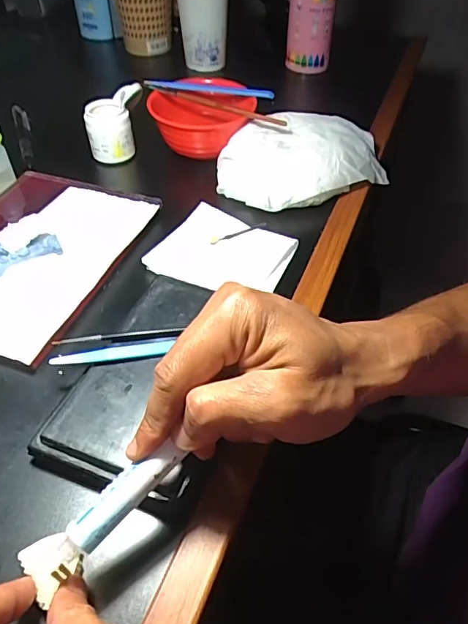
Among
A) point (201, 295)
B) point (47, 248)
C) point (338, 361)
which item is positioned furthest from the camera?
point (47, 248)

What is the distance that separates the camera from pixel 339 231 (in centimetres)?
42.4

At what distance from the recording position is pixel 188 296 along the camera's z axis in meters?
0.348

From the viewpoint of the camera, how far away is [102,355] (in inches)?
12.14

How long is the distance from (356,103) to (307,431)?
36.44 inches

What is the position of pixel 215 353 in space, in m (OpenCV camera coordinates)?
(-0.008, 0.019, 0.219)

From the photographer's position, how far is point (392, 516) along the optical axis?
48.9 centimetres

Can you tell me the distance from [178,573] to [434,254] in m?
1.338

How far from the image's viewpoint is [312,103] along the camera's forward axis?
3.068ft

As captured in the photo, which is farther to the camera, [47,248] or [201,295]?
[47,248]

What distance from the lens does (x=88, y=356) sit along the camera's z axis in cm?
30.7

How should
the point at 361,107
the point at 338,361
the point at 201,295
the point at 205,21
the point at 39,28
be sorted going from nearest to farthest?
the point at 338,361
the point at 201,295
the point at 205,21
the point at 39,28
the point at 361,107

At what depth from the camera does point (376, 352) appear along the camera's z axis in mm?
252

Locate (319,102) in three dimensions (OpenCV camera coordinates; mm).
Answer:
(174, -424, 960)

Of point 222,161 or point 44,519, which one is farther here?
point 222,161

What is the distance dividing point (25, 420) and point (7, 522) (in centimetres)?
6.3

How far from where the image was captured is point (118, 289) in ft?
1.256

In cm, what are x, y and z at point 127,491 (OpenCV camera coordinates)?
(-5.0, 8.4, 22.8)

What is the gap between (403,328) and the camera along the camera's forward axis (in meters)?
0.270

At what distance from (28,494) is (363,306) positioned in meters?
1.244

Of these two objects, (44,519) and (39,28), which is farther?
(39,28)

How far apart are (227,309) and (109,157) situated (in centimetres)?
34.9

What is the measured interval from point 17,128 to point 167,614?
513 mm
